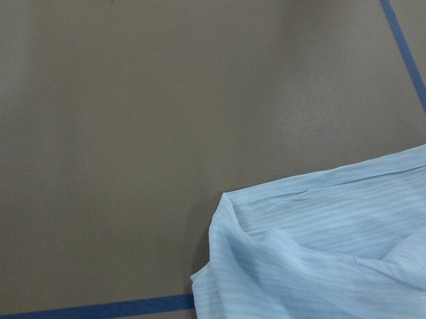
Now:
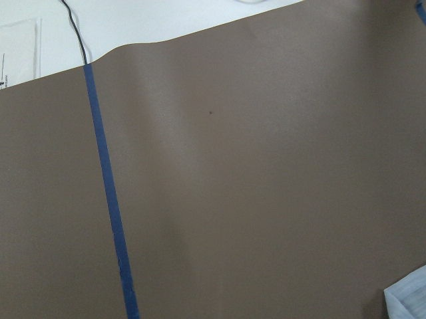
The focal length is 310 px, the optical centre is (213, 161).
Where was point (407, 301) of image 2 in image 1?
[240, 207]
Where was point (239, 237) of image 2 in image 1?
[96, 118]
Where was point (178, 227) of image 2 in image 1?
[37, 98]
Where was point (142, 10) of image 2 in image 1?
out of view
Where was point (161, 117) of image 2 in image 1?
out of view
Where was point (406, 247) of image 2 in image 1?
[260, 160]
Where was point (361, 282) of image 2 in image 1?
[202, 183]
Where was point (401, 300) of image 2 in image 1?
[235, 205]
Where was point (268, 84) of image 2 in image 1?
out of view
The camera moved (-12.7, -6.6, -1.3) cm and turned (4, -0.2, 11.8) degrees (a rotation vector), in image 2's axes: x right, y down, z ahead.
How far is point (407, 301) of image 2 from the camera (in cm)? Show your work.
Match in image 1: (240, 207)
Lens distortion: small
With the camera's turn undone = (240, 207) rotated by (-4, 0.2, -11.8) degrees = (253, 223)
Shift in x = 253 − 407 = -154 px
Pixels from centre = 253 − 213 = 40 px
Depth = (focal length × move right − pixels from centre × move ahead) ÷ shift = (310 × (-12.7) − 40 × (-1.3)) ÷ (-154) = (-3937 − (-52)) ÷ (-154) = -3885 ÷ (-154) = 25.2 cm
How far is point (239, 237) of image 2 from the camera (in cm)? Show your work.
Match in image 1: (96, 118)
Lens distortion: small
With the camera's turn undone = (96, 118) rotated by (-4, 0.2, -11.8) degrees = (94, 164)
Shift in x = 94 − 239 = -145 px
Pixels from centre = 94 − 213 = -119 px
Depth = (focal length × move right − pixels from centre × move ahead) ÷ shift = (310 × (-12.7) − (-119) × (-1.3)) ÷ (-145) = (-3937 − 154.7) ÷ (-145) = -4091.7 ÷ (-145) = 28.2 cm
